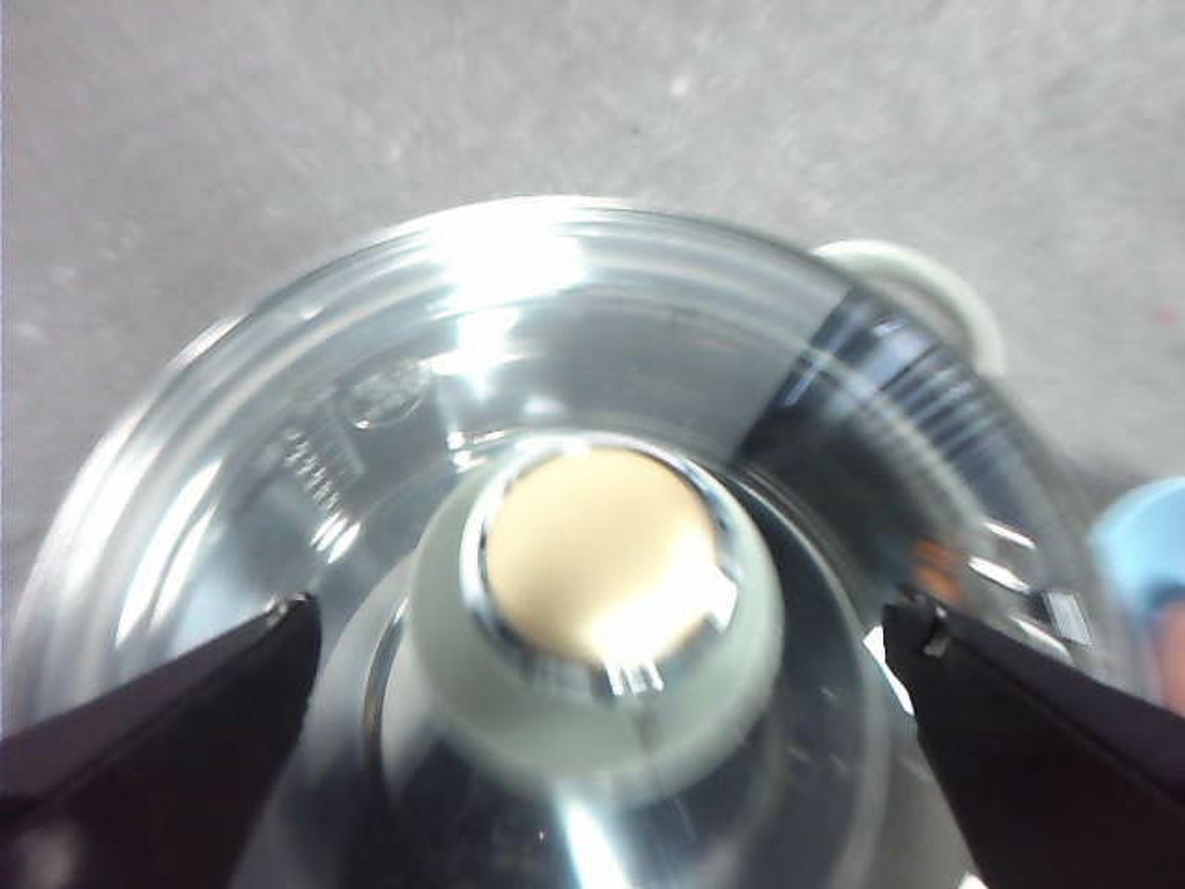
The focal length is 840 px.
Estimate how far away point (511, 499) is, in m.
0.145
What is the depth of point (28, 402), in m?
0.362
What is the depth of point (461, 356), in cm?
24.0
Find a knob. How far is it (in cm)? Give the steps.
Location: (593, 558)
Edge pixels: (576, 796), (593, 432)
Size in the image = √((593 - 576)² + (796 - 432)²) = 364 px
Actual size ≈ 6.6 cm
Distance from the camera = focal length × actual size / size in the image = 840 × 6.6 / 364 = 15.2 cm
